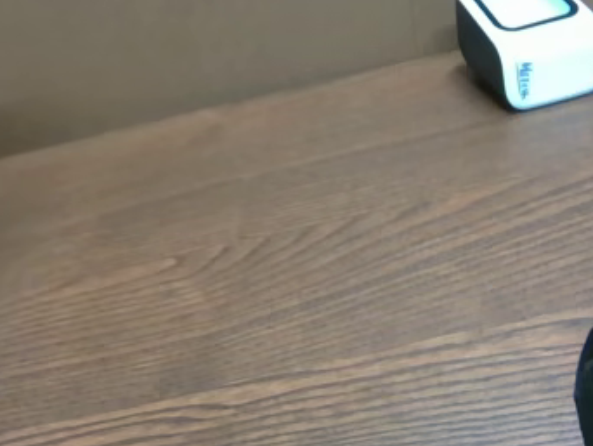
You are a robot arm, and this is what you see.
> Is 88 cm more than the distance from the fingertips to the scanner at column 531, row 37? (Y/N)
Y.
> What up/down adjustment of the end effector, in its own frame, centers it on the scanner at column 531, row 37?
Down 4.0 cm.
